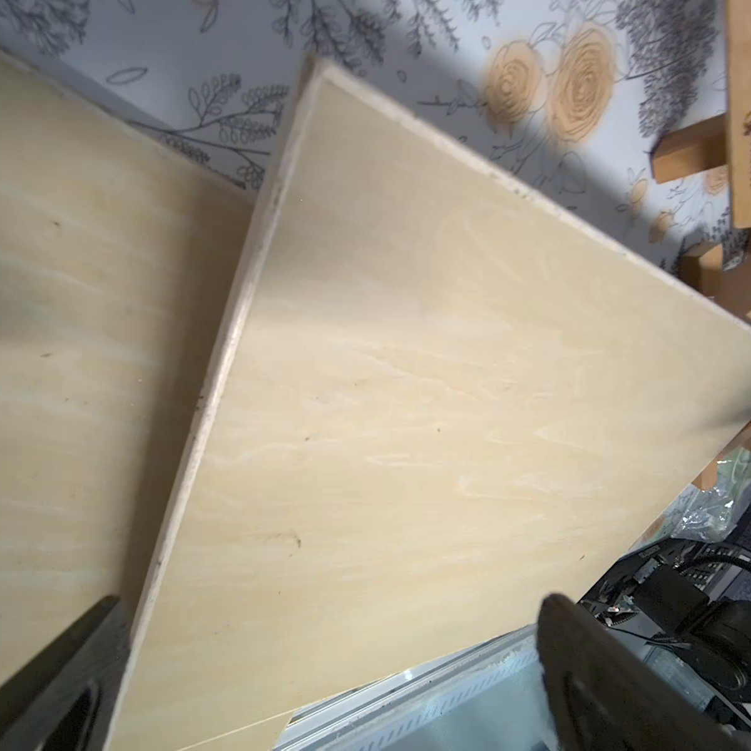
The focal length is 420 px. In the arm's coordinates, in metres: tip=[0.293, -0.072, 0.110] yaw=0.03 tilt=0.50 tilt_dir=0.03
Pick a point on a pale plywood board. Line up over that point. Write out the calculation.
Pale plywood board: pixel (470, 402)
Where the gripper would land: (251, 471)
Gap right in the picture ≈ 0.090 m
Gap up in the picture ≈ 0.002 m
Picture right, in the arm's axes = (cos(yaw), sin(yaw)) = (cos(0.03), sin(0.03)) = (1.000, 0.030)
Picture up, in the arm's axes = (-sin(yaw), cos(yaw)) = (-0.030, 1.000)
Move = gap right * picture right + gap up * picture up = 0.090 * (1.000, 0.030) + 0.002 * (-0.030, 1.000) = (0.090, 0.005) m
Target = tip + move = (0.293, -0.072) + (0.090, 0.005) = (0.383, -0.067) m
Distance to move = sqrt(0.090^2 + 0.005^2) = 0.090 m
Lined up before moving (within 0.02 m)? 0.090 >= 0.02, so no
